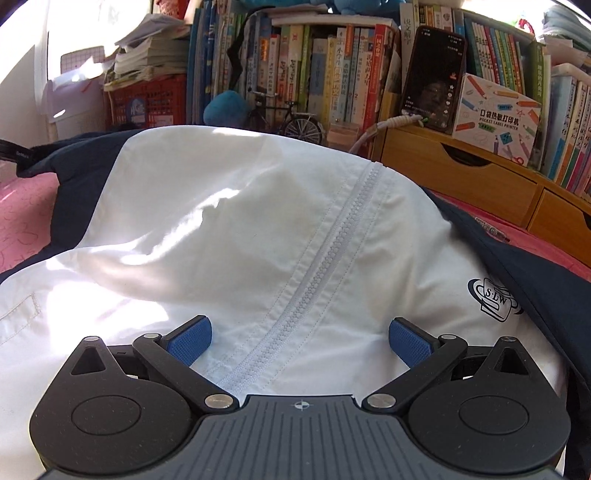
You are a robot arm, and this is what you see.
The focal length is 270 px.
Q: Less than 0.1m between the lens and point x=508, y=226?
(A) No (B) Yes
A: (A)
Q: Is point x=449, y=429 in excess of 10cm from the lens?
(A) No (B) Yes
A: (A)
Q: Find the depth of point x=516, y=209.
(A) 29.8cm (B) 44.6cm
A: (A)
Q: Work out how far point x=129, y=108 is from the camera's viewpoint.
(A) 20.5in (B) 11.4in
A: (A)
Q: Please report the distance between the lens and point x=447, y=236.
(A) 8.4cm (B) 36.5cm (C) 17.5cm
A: (C)
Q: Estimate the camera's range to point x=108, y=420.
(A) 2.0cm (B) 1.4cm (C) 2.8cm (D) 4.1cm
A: (D)
